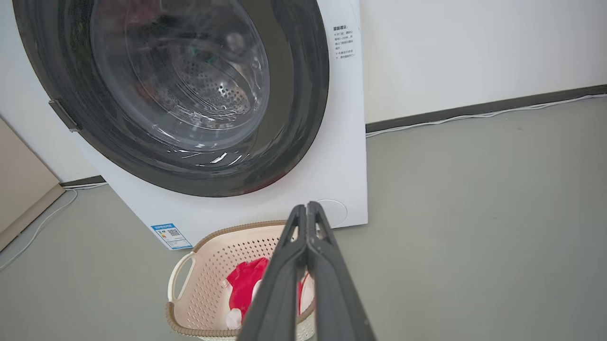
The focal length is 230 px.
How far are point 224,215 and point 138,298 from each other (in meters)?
0.354

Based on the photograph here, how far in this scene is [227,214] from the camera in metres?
0.633

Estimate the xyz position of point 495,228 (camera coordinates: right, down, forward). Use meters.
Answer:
(0.485, 0.101, 0.579)

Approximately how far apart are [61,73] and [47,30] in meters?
0.071

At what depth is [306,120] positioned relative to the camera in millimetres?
447

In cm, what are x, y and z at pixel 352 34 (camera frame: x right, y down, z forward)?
(8.0, -25.7, 38.5)

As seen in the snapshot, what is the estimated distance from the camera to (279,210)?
647mm

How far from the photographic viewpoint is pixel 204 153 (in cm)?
50.7

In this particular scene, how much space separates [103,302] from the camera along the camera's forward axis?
2.199ft

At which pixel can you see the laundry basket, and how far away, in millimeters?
(204,265), 580 millimeters

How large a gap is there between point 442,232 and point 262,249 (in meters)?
0.468

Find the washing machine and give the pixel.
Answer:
(341, 156)

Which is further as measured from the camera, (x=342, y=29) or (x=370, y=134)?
(x=370, y=134)

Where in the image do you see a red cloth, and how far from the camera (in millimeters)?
(246, 282), 539 millimeters

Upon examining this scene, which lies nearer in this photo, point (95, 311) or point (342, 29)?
point (342, 29)

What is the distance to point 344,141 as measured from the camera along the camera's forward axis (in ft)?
1.712

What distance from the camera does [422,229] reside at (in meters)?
0.626

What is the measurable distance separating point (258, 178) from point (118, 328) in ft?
1.832

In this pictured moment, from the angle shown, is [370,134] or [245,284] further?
[370,134]

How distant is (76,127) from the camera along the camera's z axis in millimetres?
443
